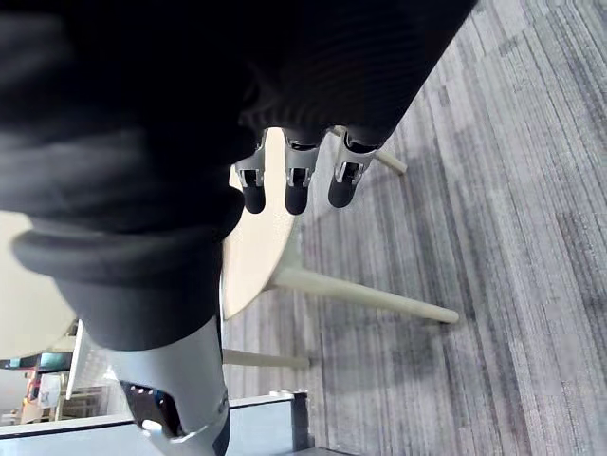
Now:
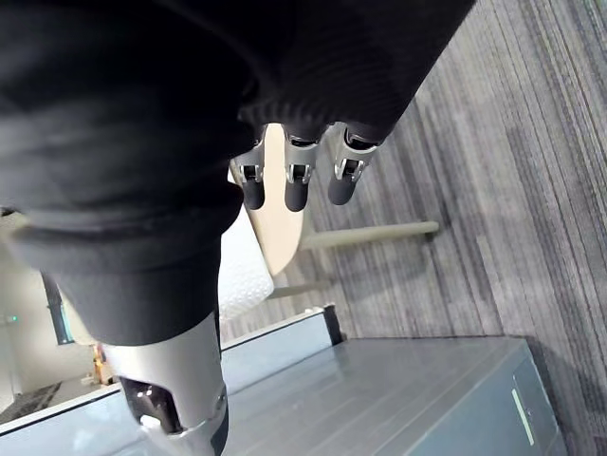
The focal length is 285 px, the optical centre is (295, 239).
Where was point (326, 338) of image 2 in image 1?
[288, 438]
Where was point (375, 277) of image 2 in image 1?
[365, 368]
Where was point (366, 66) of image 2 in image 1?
on the gripper
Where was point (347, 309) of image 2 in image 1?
[323, 403]
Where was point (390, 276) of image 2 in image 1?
[385, 371]
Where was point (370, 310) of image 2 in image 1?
[352, 412]
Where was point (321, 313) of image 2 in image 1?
[289, 401]
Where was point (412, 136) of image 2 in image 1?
[435, 208]
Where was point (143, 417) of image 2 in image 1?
on the gripper
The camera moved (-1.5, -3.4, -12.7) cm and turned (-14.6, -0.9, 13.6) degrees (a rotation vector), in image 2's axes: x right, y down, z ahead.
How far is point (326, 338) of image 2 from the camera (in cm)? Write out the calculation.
Same point in image 1: (288, 438)
Lens distortion: small
Without the rotation = (288, 438) rotated by (14.6, 0.9, -13.6) degrees = (326, 341)
Parallax in y = 341 - 338 = 3 px, too small to triangulate
Depth ≈ 89.5 cm
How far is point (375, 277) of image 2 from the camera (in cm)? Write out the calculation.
Same point in image 1: (365, 368)
Lens distortion: small
Without the rotation = (365, 368) rotated by (14.6, 0.9, -13.6) degrees = (383, 270)
Parallax in x = 383 - 375 = 8 px, too small to triangulate
Depth ≈ 81.3 cm
